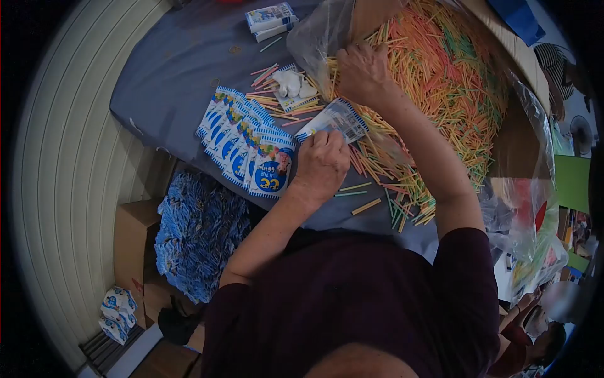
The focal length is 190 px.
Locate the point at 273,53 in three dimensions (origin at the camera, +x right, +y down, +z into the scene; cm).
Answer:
(-7.6, -29.8, 33.9)

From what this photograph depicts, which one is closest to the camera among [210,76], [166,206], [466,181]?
[466,181]

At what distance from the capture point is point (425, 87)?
33.6cm

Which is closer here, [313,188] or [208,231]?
[313,188]

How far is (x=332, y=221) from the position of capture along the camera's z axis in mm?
352

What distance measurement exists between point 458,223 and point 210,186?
59.8 centimetres

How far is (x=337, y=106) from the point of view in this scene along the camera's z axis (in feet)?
1.09

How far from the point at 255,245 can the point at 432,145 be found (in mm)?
323

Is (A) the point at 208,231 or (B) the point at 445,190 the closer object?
(B) the point at 445,190

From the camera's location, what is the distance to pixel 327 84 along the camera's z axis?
31.9cm

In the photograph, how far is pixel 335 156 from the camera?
26.8 cm

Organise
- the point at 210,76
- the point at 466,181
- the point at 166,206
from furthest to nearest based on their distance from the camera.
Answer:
the point at 166,206 → the point at 210,76 → the point at 466,181

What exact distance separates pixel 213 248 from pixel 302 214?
0.40 m

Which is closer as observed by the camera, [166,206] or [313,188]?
[313,188]

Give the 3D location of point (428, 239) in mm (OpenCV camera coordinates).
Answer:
(268, 109, 366)

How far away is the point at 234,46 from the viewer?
1.100ft

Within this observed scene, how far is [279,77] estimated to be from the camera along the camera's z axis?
330 millimetres

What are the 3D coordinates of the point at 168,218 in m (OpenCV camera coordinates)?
(-0.460, 0.088, 0.511)

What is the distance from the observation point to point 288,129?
1.148 feet

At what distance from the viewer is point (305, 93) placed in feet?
1.10

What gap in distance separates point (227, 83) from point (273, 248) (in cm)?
33.9

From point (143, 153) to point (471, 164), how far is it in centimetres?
116.4

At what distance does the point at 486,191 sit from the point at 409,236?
0.30 meters
